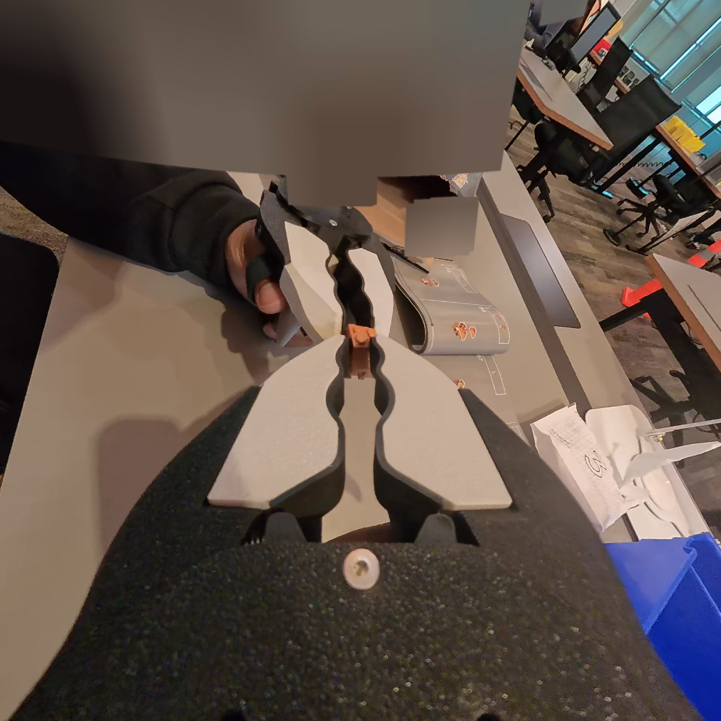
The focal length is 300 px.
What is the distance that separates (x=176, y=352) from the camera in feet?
0.812

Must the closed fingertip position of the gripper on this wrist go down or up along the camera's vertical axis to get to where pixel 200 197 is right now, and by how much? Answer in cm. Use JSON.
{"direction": "up", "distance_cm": 11.7}

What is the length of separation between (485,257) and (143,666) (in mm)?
563

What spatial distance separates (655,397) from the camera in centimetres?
194.8

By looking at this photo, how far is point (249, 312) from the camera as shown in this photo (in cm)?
29.1

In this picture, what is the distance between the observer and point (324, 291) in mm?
157

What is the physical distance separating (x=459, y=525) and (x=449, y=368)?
307 millimetres

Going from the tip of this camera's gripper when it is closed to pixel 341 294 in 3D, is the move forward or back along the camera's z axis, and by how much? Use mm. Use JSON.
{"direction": "forward", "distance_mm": 61}

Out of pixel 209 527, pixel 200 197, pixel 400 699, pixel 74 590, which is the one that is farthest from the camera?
pixel 200 197

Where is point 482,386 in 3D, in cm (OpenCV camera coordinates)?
(14.8, 3.2, 36.6)

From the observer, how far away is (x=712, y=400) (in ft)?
4.240

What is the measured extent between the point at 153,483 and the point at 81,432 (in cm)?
19.7

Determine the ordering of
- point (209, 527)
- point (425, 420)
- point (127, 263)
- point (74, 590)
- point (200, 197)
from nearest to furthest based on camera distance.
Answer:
point (209, 527)
point (425, 420)
point (74, 590)
point (200, 197)
point (127, 263)

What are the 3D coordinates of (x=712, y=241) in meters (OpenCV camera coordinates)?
(5.244, -1.770, 4.505)

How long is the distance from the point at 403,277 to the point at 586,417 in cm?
32.4

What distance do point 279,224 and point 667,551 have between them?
1.329 feet

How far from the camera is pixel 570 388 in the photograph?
44.4 cm

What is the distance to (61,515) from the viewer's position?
18.2cm

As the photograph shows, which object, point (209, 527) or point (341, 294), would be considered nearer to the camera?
point (209, 527)

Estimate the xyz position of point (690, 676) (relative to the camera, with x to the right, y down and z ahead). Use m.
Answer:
(0.308, 0.295, 0.282)

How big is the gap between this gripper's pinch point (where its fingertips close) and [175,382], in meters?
0.176

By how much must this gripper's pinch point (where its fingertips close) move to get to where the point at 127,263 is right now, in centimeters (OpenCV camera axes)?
(-20.3, -7.5, 11.9)

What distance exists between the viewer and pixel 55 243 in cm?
101.8

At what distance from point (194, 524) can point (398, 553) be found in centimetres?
4.0

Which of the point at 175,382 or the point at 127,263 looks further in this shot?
the point at 127,263

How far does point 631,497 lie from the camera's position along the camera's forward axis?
1.199 feet

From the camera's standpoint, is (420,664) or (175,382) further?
(175,382)
